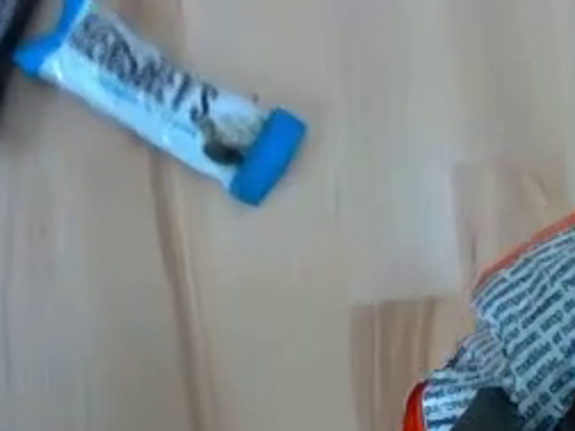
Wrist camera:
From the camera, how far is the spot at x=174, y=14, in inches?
approximately 11.1 inches
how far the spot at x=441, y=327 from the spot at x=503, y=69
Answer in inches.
approximately 3.8 inches
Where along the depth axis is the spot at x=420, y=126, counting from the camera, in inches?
approximately 10.6 inches
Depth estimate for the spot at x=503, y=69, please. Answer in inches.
approximately 10.5 inches
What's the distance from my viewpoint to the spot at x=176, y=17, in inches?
approximately 11.1 inches
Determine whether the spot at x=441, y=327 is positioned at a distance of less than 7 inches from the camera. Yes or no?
no
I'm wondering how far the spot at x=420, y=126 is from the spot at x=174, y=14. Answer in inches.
approximately 3.7 inches
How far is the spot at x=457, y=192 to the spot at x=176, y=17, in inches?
approximately 4.5 inches
